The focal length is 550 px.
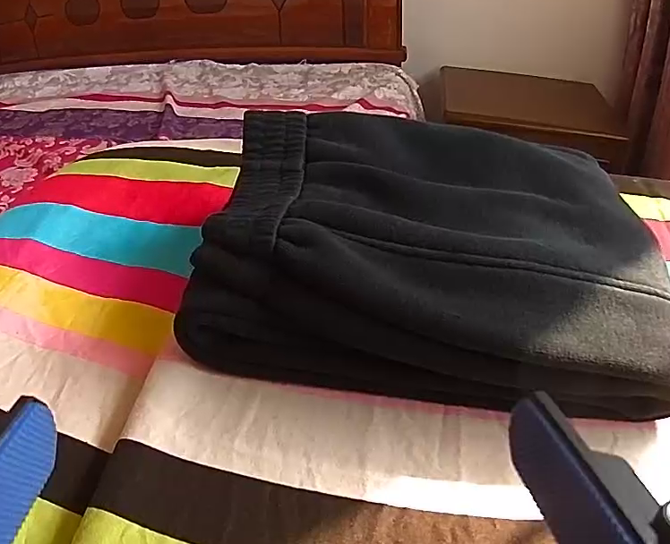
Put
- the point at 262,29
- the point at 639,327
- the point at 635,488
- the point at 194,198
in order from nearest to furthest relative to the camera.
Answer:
the point at 635,488 < the point at 639,327 < the point at 194,198 < the point at 262,29

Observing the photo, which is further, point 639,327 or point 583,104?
point 583,104

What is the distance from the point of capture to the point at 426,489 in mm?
264

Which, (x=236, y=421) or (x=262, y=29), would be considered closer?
(x=236, y=421)

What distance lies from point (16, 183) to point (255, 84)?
0.651 metres

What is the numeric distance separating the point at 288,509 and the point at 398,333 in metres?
0.106

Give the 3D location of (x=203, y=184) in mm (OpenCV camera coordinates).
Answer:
(-130, -87, 536)

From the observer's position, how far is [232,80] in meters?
1.361

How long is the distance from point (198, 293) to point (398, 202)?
14.1 cm

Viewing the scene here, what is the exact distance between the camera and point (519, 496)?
0.259 meters

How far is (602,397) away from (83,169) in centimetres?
55.0

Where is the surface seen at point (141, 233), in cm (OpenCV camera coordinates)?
(-17.2, -3.4, 47.2)

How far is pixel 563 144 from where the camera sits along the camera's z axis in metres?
1.180

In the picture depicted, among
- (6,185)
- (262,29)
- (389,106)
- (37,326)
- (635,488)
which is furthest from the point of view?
(262,29)

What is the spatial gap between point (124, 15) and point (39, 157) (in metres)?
0.642

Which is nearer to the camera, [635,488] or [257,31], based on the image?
[635,488]

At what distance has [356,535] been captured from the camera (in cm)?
24.5

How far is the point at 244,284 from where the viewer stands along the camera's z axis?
0.306 meters

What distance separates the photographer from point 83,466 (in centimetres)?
28.3

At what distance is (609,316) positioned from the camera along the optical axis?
282mm

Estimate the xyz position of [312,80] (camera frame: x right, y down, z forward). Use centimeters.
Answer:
(-5.2, -47.9, 132.5)

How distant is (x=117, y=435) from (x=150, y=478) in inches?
1.98

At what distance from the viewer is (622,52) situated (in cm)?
137.9
